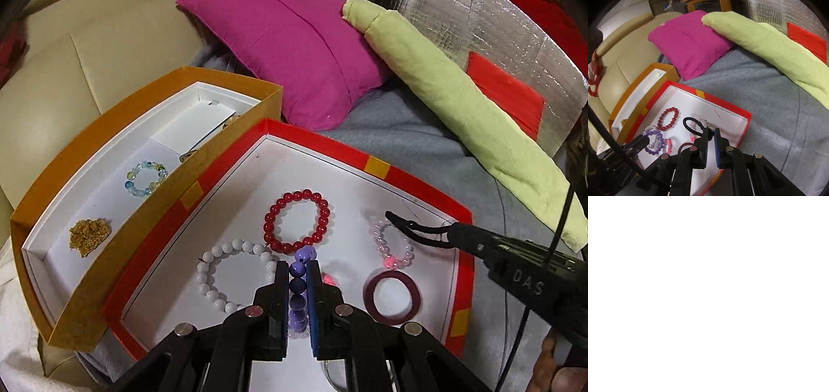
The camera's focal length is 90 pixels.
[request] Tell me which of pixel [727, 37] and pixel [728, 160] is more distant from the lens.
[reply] pixel [727, 37]
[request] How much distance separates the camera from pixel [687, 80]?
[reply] 0.280m
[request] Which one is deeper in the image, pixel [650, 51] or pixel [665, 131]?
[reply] pixel [650, 51]
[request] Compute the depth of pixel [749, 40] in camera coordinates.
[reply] 0.216m
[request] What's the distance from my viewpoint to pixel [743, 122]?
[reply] 0.175m
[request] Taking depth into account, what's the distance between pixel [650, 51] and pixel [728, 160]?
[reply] 0.547m
